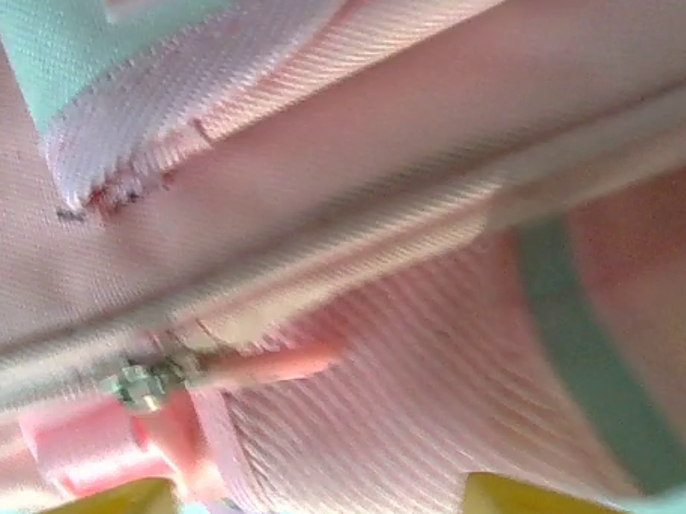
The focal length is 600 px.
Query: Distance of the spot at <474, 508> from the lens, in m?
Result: 0.084 meters
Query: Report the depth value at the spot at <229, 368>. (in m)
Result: 0.104 meters
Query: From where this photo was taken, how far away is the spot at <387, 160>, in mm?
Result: 89 millimeters
